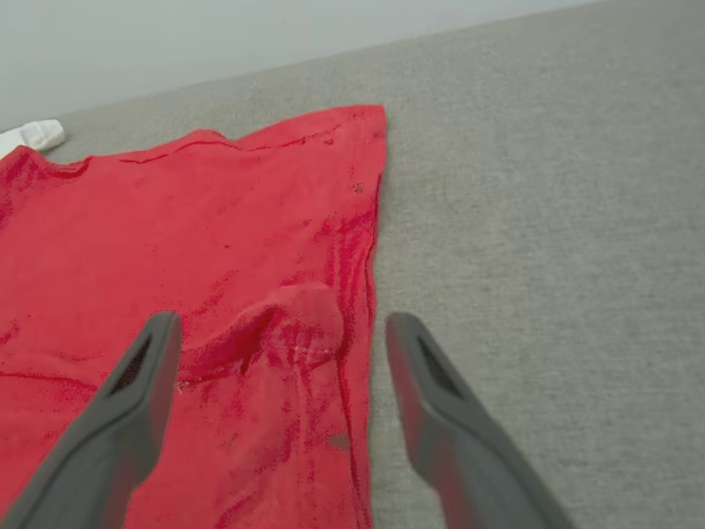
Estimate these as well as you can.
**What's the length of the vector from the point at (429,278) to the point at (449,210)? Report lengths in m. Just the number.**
0.042

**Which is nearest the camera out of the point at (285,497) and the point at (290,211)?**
point at (285,497)

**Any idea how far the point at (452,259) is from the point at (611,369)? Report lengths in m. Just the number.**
0.072

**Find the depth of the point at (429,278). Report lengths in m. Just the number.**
0.221

